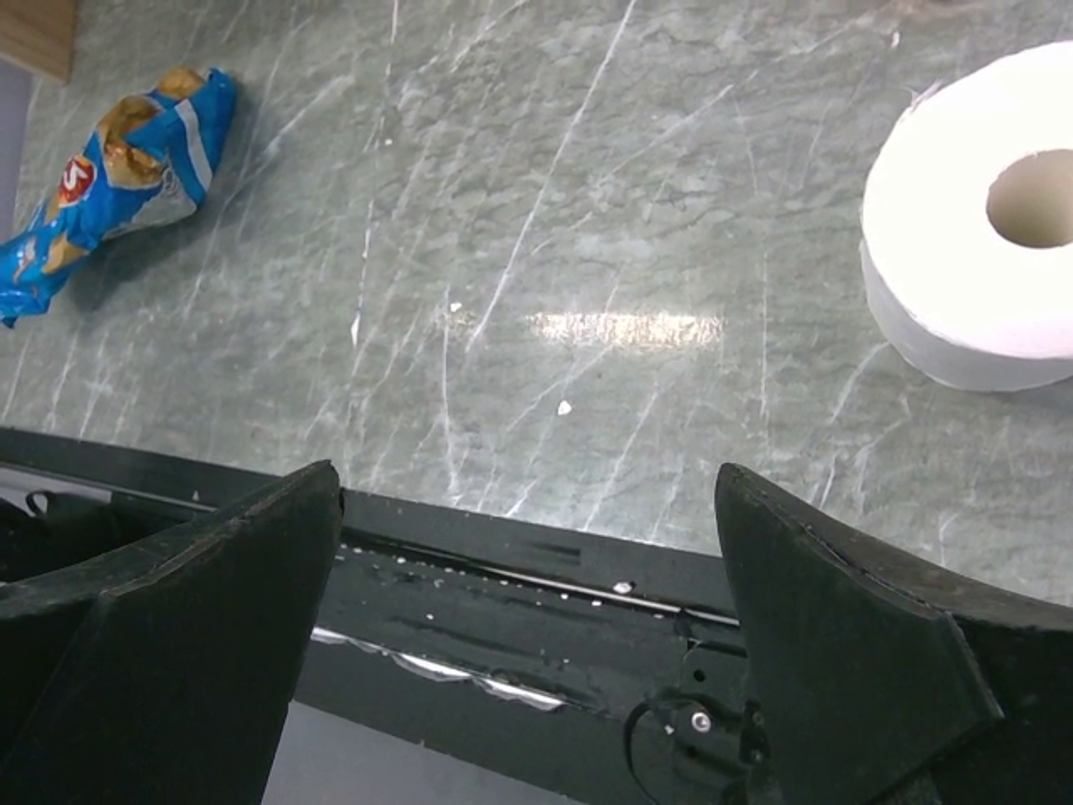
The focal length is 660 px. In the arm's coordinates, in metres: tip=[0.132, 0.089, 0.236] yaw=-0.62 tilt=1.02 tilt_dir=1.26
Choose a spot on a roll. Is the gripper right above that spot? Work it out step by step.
Roll: pixel (966, 210)
Going straight down, the gripper lands at: (735, 464)
Offset right in the image ≈ 0.102 m
Offset up in the image ≈ 0.091 m
Image right, in the arm's axes = (cos(yaw), sin(yaw)) = (cos(-0.62), sin(-0.62)) = (0.814, -0.581)
Image up, in the arm's axes = (-sin(yaw), cos(yaw)) = (0.581, 0.814)
Move = offset right · image right + offset up · image up = 0.102 · (0.814, -0.581) + 0.091 · (0.581, 0.814) = (0.136, 0.015) m
New position = tip + move = (0.132, 0.089) + (0.136, 0.015) = (0.268, 0.104) m
Distance to move = √(0.136² + 0.015²) = 0.137 m
Lined up (within 0.02 m)? 0.137 ≥ 0.02, so no
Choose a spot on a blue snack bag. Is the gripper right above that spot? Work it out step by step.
Blue snack bag: pixel (146, 163)
Going straight down, the gripper lands at: (735, 464)
Offset right in the image ≈ -0.377 m
Offset up in the image ≈ 0.203 m
Image right, in the arm's axes = (cos(yaw), sin(yaw)) = (cos(-0.62), sin(-0.62)) = (0.814, -0.581)
Image up, in the arm's axes = (-sin(yaw), cos(yaw)) = (0.581, 0.814)
Move = offset right · image right + offset up · image up = -0.377 · (0.814, -0.581) + 0.203 · (0.581, 0.814) = (-0.189, 0.384) m
New position = tip + move = (0.132, 0.089) + (-0.189, 0.384) = (-0.057, 0.473) m
Distance to move = √((-0.189)² + 0.384²) = 0.428 m
Lined up (within 0.02 m)? 0.428 ≥ 0.02, so no
